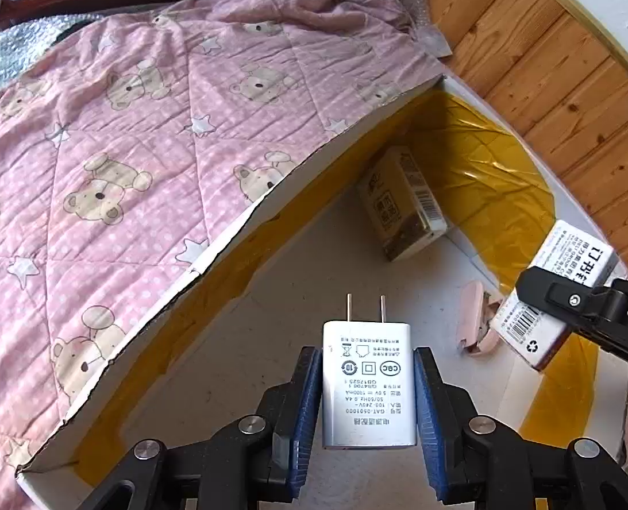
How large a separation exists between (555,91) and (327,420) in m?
0.553

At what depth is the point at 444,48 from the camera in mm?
466

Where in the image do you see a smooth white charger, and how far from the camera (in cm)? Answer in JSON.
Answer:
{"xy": [368, 382], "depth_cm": 10.6}

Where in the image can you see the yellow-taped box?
(276, 207)

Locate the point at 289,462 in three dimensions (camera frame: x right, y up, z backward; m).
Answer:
(-0.007, -0.047, -0.071)

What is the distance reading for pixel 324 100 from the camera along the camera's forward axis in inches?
13.30

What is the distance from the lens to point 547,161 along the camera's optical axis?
476mm

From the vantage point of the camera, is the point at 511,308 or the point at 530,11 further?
the point at 530,11

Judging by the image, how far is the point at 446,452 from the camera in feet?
0.222

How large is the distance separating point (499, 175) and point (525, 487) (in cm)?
23.8

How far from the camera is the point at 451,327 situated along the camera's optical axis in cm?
26.9

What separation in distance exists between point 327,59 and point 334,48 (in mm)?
31

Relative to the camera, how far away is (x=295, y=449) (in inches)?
2.93

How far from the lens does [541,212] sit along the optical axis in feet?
0.765

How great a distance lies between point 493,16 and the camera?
1.298ft

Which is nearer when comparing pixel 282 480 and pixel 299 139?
pixel 282 480

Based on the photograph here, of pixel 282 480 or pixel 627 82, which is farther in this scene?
pixel 627 82

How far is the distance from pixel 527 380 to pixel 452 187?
0.177m

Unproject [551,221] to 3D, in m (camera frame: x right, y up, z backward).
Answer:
(0.184, 0.028, -0.231)
